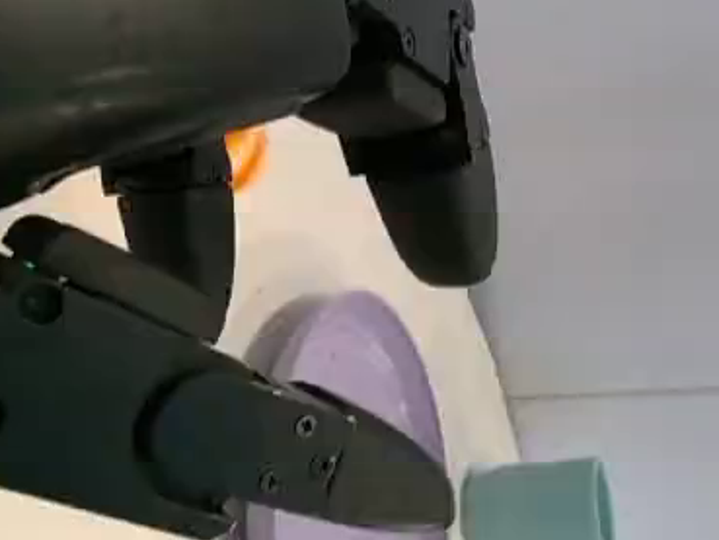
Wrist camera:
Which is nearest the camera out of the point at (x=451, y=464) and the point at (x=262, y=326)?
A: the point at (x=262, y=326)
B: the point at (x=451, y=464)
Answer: A: the point at (x=262, y=326)
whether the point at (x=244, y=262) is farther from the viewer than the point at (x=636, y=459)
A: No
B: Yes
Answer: A: No
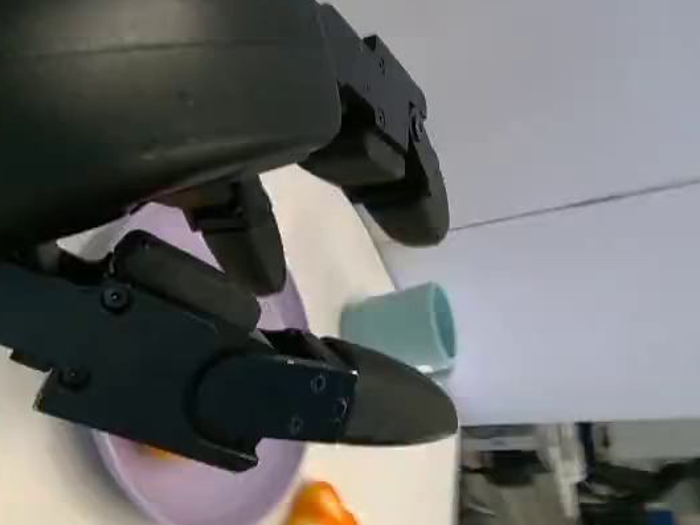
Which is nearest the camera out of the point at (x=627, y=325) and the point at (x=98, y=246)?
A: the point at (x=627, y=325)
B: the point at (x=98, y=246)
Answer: B: the point at (x=98, y=246)
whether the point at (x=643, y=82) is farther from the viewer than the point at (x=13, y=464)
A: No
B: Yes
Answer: B: Yes
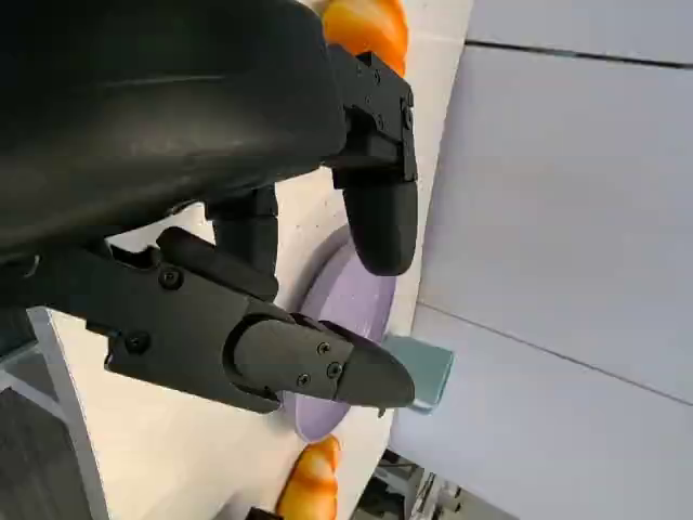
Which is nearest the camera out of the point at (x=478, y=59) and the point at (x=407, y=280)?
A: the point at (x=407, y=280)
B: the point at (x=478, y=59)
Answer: B: the point at (x=478, y=59)
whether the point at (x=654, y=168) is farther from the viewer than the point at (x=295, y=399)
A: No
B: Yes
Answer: B: Yes
